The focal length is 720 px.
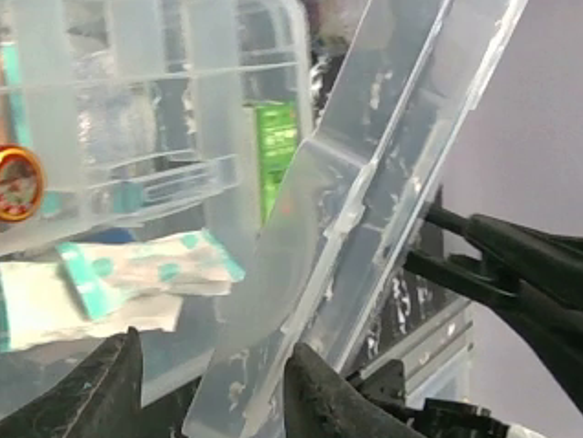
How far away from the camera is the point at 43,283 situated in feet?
0.79

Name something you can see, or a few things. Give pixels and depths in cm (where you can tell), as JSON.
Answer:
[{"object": "small round orange-rimmed tin", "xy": [13, 182], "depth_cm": 22.7}, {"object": "clear plastic lid", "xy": [396, 129]}]

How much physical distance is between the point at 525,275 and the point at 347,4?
364mm

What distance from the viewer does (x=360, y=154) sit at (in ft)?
0.59

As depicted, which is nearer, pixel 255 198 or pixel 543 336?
pixel 543 336

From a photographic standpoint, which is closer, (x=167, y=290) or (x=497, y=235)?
(x=497, y=235)

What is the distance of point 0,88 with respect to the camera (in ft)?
0.69

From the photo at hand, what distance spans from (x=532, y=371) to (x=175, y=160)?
2.335 ft

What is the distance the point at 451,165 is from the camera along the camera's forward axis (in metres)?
0.85

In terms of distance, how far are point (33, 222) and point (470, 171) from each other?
67.0 cm

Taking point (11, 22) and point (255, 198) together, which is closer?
point (11, 22)

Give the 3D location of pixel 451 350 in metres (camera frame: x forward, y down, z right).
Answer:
(0.865, 0.157, 0.188)

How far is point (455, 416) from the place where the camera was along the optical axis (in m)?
0.58

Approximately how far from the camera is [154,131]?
258 millimetres

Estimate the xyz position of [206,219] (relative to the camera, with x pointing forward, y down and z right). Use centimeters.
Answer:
(29.9, 0.0, -3.6)

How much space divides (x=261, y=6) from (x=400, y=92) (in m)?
0.15

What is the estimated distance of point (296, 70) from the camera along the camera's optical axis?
340 millimetres

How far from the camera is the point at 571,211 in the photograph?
79.0 cm
